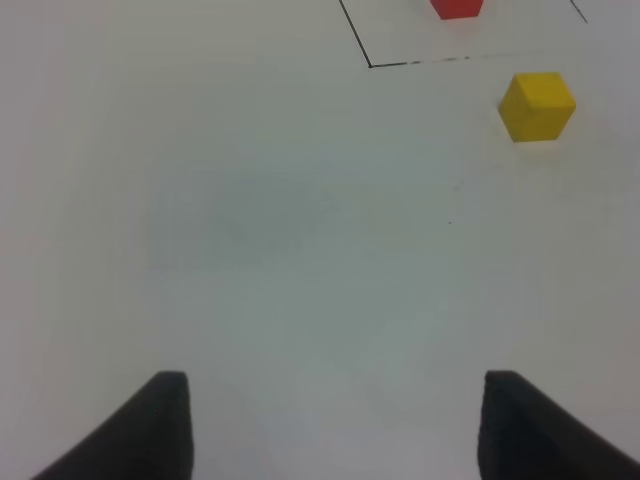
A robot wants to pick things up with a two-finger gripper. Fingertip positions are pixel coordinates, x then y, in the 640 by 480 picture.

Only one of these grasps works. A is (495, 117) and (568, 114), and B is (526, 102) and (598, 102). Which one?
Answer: A

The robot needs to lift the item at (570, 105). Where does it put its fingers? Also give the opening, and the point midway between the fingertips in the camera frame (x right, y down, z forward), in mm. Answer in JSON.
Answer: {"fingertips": [[497, 134], [576, 116]], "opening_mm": 73, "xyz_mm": [174, -88, 485]}

